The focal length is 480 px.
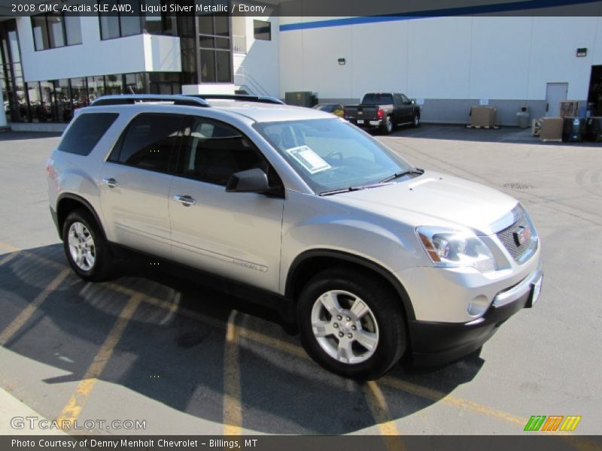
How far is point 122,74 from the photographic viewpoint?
2384cm

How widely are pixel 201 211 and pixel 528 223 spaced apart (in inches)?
99.5

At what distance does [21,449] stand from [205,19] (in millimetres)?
24613

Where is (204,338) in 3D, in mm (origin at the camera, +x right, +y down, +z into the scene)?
(-781, 914, 3910)

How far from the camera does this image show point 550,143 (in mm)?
18453

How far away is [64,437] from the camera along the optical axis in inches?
108

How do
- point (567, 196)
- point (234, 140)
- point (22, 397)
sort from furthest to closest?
point (567, 196)
point (234, 140)
point (22, 397)

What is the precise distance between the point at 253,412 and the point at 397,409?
902mm

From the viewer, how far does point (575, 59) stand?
23.6 m

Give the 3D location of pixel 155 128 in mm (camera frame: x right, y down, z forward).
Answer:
(-1315, -874, 4375)

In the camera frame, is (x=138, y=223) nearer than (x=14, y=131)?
Yes

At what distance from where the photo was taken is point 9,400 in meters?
3.04

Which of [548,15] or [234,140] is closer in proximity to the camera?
[234,140]

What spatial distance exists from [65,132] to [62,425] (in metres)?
3.45

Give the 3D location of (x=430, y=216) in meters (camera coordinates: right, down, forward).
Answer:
(0.83, -0.06, 3.08)

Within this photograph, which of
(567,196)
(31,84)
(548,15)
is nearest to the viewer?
(567,196)

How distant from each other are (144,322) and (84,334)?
1.55ft

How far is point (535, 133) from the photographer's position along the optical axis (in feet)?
67.7

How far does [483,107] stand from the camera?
24.5 m

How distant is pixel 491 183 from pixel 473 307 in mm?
8503

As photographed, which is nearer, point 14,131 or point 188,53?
point 188,53

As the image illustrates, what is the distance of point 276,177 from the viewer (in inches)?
137

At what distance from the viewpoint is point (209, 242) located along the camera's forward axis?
12.6 ft
